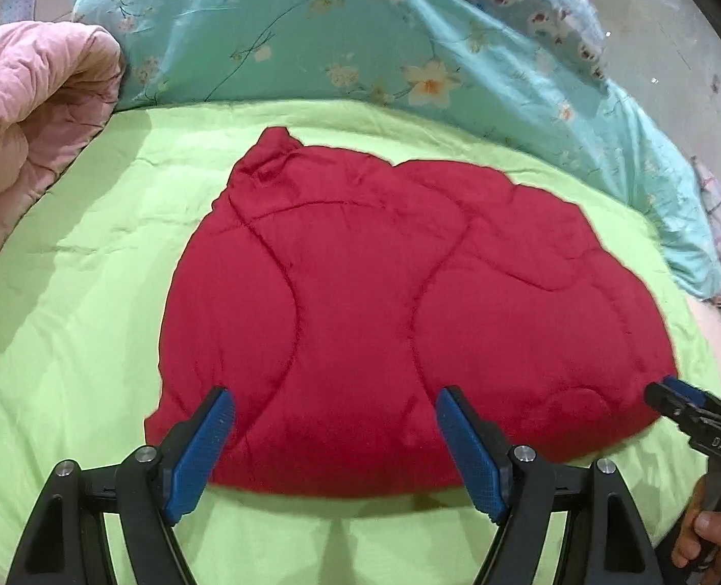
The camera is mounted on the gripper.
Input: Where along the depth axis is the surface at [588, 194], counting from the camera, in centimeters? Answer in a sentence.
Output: The depth is 57.8 cm.
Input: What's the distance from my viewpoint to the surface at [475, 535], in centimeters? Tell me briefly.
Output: Approximately 16.2 cm.
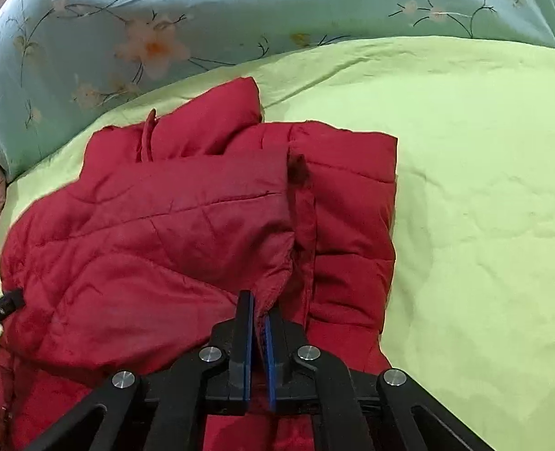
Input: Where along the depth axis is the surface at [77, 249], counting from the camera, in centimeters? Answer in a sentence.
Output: The depth is 15.8 cm.
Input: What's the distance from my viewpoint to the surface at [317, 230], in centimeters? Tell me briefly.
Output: Approximately 14.8 cm.
